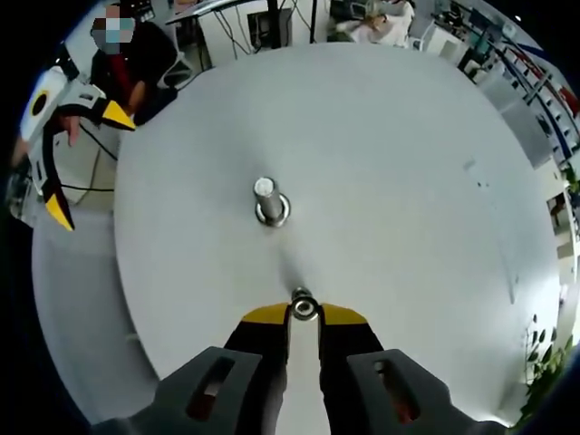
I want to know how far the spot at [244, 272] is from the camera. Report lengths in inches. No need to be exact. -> 7in
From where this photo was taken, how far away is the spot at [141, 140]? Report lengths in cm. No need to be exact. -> 24cm
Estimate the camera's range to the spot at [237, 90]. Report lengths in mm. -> 265mm
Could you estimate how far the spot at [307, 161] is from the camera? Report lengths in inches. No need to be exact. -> 9in
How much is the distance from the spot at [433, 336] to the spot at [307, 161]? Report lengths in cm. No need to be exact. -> 27cm
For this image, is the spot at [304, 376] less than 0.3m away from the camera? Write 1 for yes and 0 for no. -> 1
